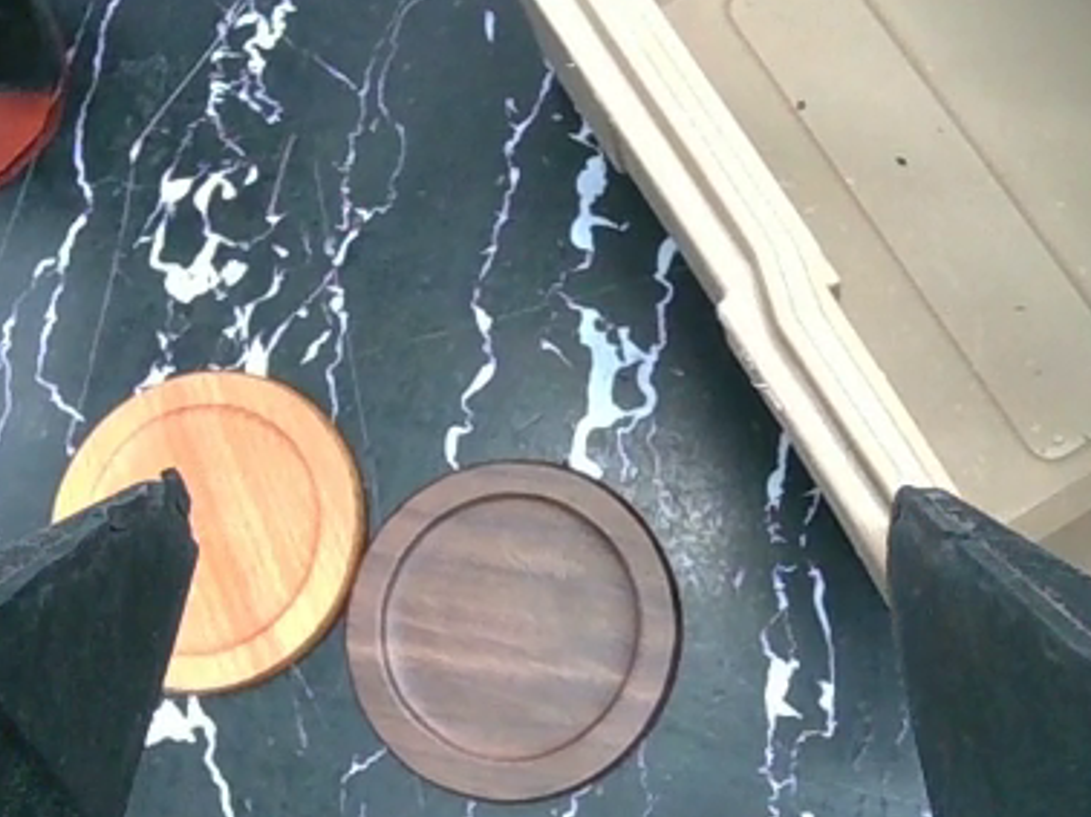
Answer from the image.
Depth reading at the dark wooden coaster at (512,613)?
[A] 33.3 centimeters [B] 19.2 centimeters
[A] 33.3 centimeters
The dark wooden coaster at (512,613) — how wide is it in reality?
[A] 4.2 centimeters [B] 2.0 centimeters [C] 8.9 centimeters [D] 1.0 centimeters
[C] 8.9 centimeters
